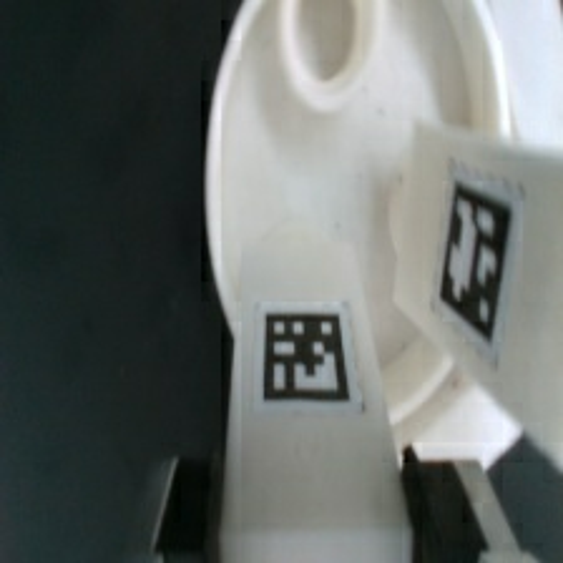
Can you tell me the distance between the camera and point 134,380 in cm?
16.9

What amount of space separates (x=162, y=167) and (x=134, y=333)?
0.041m

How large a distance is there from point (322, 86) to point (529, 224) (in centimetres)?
7.8

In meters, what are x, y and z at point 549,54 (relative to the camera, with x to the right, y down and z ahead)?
(0.086, -0.041, 0.129)

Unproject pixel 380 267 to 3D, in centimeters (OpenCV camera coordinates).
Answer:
(3.8, -0.2, 16.0)

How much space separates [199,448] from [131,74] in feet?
0.299

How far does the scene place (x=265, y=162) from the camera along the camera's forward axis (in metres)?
0.152

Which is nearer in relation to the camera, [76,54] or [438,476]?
[438,476]

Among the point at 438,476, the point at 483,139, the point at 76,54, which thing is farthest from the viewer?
the point at 76,54

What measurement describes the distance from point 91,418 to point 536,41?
186 millimetres

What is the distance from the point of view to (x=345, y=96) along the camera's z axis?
0.148 m

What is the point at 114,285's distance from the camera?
16.3 centimetres

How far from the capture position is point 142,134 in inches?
6.12

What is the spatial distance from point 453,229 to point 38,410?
16.6cm

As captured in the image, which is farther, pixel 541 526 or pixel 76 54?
pixel 541 526

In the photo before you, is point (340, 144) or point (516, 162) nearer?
point (516, 162)

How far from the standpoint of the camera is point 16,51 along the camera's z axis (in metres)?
0.150

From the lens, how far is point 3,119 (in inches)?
6.01

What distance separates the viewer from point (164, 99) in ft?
0.506

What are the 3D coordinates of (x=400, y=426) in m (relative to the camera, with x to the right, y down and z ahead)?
(0.046, 0.034, 0.160)

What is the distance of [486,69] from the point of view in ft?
0.443

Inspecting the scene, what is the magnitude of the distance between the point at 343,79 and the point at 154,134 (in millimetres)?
74

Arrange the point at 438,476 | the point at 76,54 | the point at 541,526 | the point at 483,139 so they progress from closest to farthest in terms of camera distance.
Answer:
the point at 438,476, the point at 483,139, the point at 76,54, the point at 541,526
